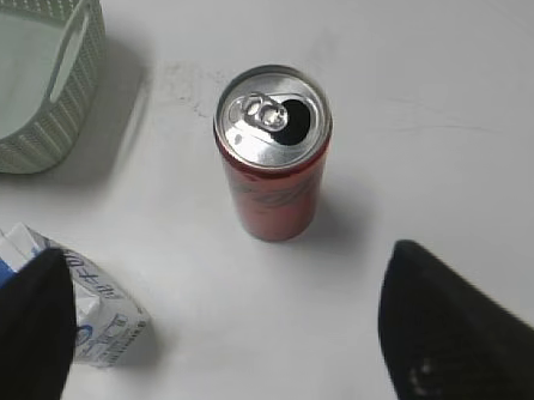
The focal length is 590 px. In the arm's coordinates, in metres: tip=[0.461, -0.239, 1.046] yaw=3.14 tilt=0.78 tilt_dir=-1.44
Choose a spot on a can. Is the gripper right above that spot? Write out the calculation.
Can: pixel (273, 123)
Where the gripper would land: (276, 353)
Error right in the picture: about 0.008 m
Error up in the picture: about 0.094 m
Picture right, in the arm's axes = (cos(yaw), sin(yaw)) = (cos(3.14), sin(3.14)) = (-1.000, 0.002)
Picture up, in the arm's axes = (-sin(yaw), cos(yaw)) = (-0.002, -1.000)
Move = error right * picture right + error up * picture up = 0.008 * (-1.000, 0.002) + 0.094 * (-0.002, -1.000) = (-0.008, -0.094) m
Target = tip + move = (0.461, -0.239) + (-0.008, -0.094) = (0.453, -0.333) m
Distance to move = sqrt((-0.008)^2 + (-0.094)^2) = 0.094 m
Lined up (within 0.02 m)? 0.094 >= 0.02, so no
